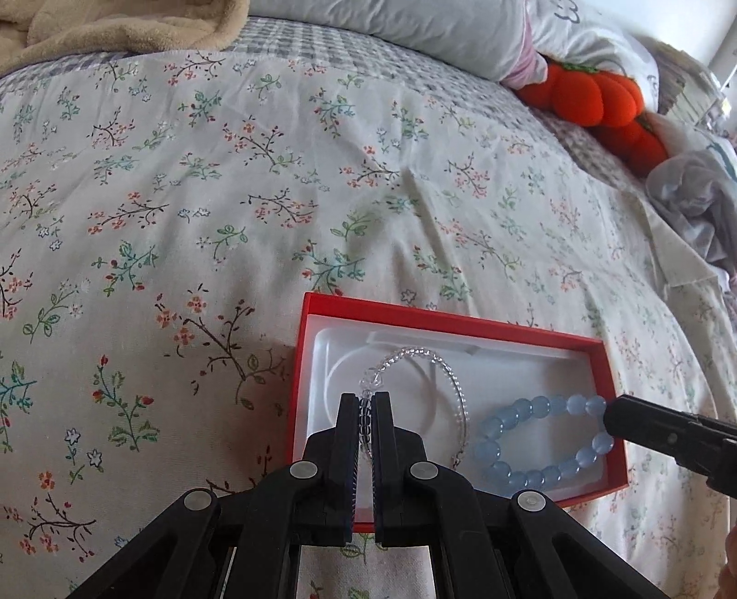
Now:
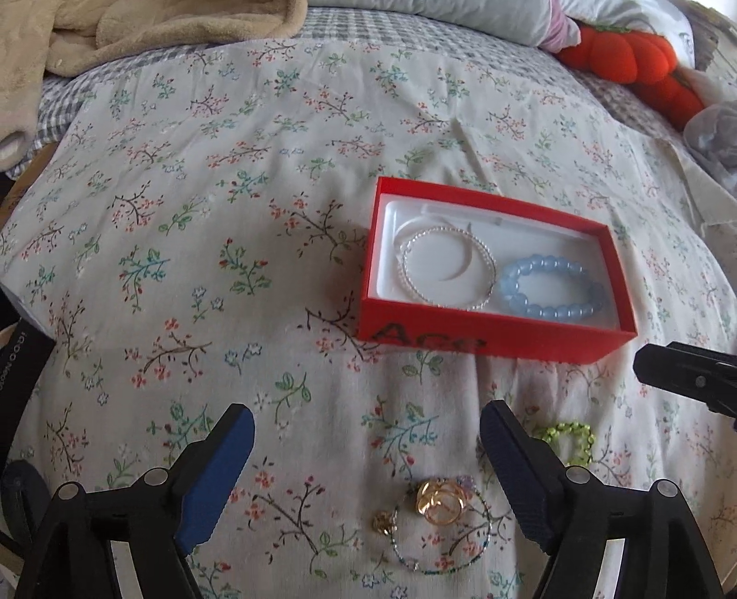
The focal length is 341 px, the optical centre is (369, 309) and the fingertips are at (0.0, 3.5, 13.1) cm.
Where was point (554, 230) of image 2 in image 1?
[540, 353]
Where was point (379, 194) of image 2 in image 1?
[306, 315]
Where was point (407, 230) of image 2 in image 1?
[347, 366]
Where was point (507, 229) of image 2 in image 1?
[483, 359]
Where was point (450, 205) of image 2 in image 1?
[408, 331]
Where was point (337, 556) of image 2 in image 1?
out of view
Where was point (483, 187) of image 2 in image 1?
[444, 276]
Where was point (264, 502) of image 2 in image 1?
out of view
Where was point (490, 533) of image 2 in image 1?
out of view
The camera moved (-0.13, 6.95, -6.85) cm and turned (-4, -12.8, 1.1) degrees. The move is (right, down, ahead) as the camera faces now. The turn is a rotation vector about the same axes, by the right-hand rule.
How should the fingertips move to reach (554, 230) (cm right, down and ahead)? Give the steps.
Same point in image 1: (540, 353)
Lens distortion: too large to triangulate
Depth ≈ 21.7 cm
Right of the camera ≈ 13.5 cm
Down from the camera ≈ -5.8 cm
From the fingertips = (right, down, depth) - fingertips = (13.5, -5.8, 21.7) - (0.0, 3.5, 13.1) = (13.5, -9.3, 8.6) cm
Between the fingers? no
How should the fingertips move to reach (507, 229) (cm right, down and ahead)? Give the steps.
Same point in image 1: (483, 359)
Lens distortion: too large to triangulate
Depth ≈ 22.0 cm
Right of the camera ≈ 9.7 cm
Down from the camera ≈ -5.6 cm
From the fingertips = (right, down, depth) - fingertips = (9.7, -5.6, 22.0) - (0.0, 3.5, 13.1) = (9.7, -9.1, 8.9) cm
Between the fingers? no
